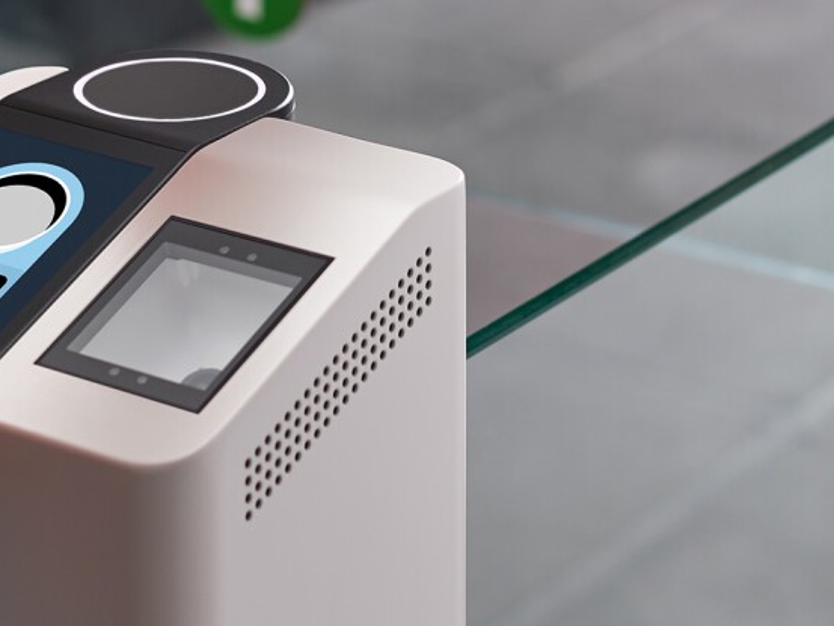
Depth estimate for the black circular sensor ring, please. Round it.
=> Close to 1.6 meters.
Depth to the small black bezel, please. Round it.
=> It's 1.5 meters away.
